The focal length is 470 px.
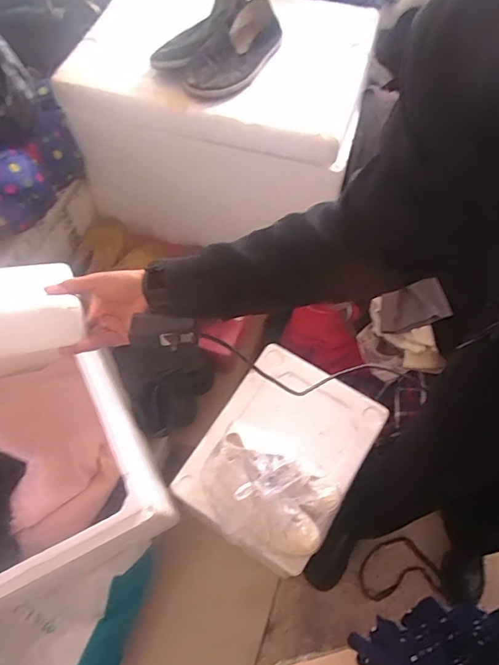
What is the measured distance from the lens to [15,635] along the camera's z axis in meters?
0.869

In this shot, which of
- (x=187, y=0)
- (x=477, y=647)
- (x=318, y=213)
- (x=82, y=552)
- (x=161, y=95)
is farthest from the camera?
(x=187, y=0)

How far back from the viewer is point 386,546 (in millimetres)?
1162

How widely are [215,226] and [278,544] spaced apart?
0.757 m

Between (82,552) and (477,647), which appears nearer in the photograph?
(477,647)

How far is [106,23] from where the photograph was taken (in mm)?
1139

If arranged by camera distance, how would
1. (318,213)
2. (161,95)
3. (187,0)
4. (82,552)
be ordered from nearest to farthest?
1. (82,552)
2. (161,95)
3. (318,213)
4. (187,0)

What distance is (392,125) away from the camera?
1.049m

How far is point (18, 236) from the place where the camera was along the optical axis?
39.75 inches

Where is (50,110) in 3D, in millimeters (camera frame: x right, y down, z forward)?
(-438, -486, 1104)

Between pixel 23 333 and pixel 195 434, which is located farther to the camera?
pixel 195 434

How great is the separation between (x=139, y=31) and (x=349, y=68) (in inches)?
20.09

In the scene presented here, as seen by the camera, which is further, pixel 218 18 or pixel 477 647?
pixel 218 18

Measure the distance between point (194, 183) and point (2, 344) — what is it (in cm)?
72.3

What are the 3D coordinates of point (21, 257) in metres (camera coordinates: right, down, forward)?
(-0.489, -0.155, 1.053)

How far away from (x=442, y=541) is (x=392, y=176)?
35.87 inches

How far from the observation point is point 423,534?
3.834 ft

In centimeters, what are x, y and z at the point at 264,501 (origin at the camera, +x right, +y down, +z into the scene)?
(2.9, 29.6, 78.9)

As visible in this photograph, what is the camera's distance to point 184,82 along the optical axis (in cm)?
95.4

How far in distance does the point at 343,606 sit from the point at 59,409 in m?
0.816

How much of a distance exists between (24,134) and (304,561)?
3.184 ft

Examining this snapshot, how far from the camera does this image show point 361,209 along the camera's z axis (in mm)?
1086

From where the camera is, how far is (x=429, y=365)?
1.097m
